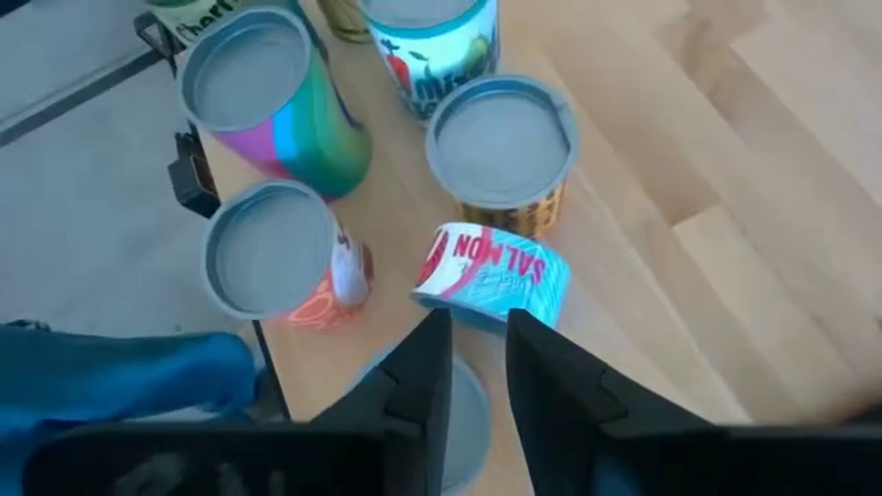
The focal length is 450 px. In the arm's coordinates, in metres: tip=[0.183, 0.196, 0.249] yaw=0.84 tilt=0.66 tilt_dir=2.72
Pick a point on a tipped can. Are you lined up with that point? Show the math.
Tipped can: at (492, 277)
Where the gripper would land, going straight down: (528, 354)
Gap right in the image ≈ -0.005 m
Gap up in the image ≈ 0.024 m
Image right, in the arm's axes = (cos(yaw), sin(yaw)) = (cos(0.84), sin(0.84)) = (0.667, 0.745)
Image up, in the arm's axes = (-sin(yaw), cos(yaw)) = (-0.745, 0.667)
Move = gap right × image right + gap up × image up = -0.005 × (0.667, 0.745) + 0.024 × (-0.745, 0.667) = (-0.021, 0.012) m
New position = tip + move = (0.183, 0.196) + (-0.021, 0.012) = (0.162, 0.208) m
Length of the move = √((-0.021)² + 0.012²) = 0.024 m
Lined up (within 0.02 m)? 0.024 ≥ 0.02, so no
